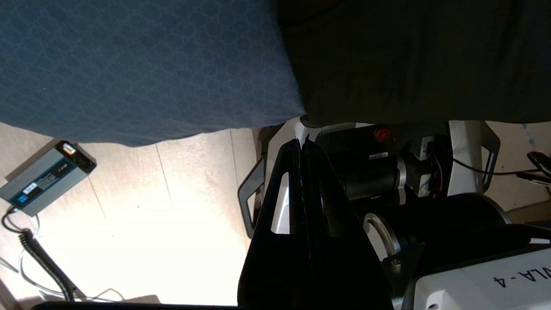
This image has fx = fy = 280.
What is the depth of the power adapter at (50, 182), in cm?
69.4
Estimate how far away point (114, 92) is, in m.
0.15
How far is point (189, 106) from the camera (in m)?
0.16
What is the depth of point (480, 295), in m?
0.27
